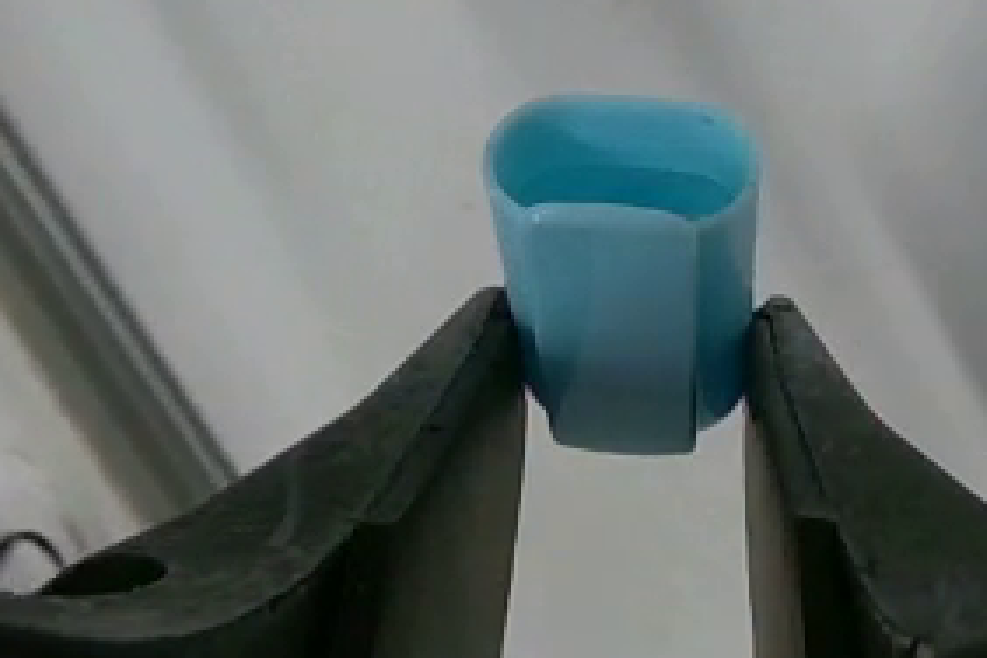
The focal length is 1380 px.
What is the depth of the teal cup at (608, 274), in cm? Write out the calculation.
Physical size ≈ 2.2 cm
Edge pixels: (505, 274), (750, 274)
Apparent size = 750 - 505 = 245 px
Depth = focal length * physical size / apparent size = 1380 * 2.2 / 245 = 12.4 cm
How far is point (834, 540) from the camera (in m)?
0.082
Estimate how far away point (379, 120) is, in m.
0.266
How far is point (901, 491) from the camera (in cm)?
9.1
